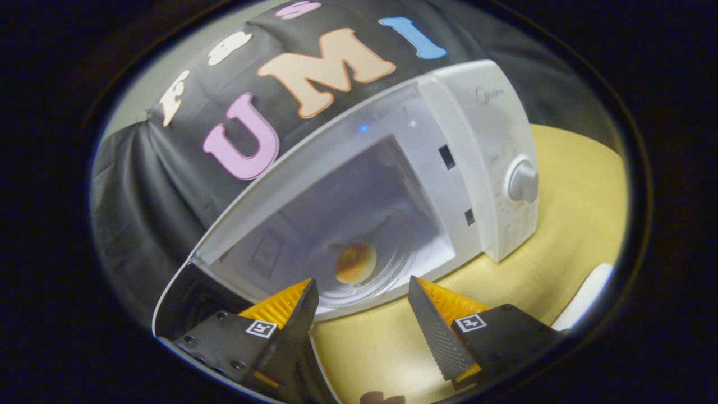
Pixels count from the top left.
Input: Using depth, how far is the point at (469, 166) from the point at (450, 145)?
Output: 2.5 cm
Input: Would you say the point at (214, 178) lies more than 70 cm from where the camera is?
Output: No
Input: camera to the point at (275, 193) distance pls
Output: 13.0 cm
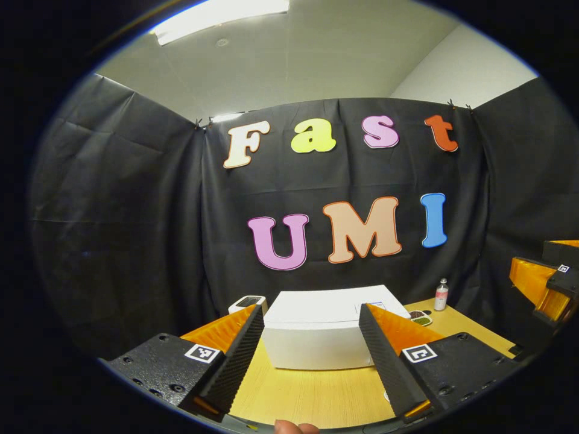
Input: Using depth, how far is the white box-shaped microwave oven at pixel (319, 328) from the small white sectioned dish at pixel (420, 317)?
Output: 55.4 cm
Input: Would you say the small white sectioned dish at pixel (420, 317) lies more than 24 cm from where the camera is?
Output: Yes
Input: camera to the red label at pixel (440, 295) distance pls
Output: 58.5 cm
